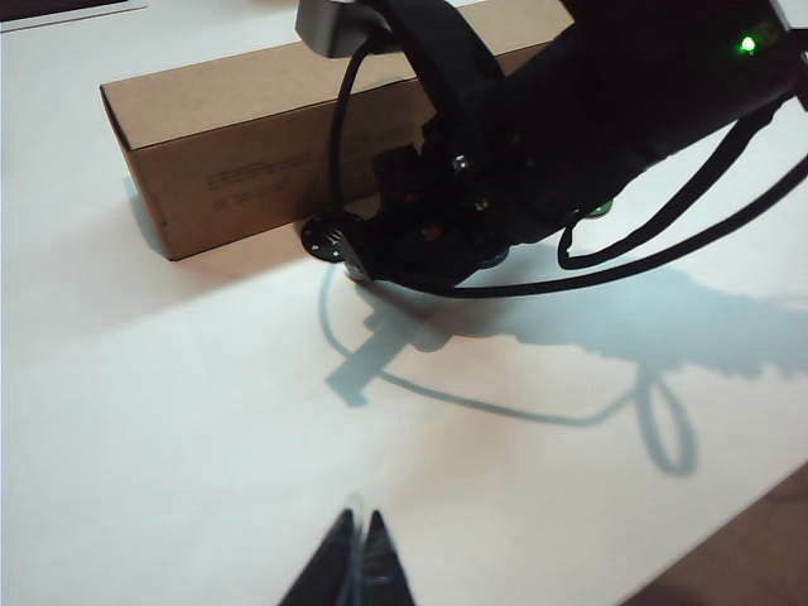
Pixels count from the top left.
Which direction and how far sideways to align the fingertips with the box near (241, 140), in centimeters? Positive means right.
-7.6
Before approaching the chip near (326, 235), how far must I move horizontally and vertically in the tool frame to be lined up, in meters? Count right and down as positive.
-0.042, 0.040
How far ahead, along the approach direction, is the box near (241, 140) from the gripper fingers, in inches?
8.4
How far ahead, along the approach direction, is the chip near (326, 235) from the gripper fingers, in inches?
9.1
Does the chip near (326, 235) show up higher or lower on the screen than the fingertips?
higher
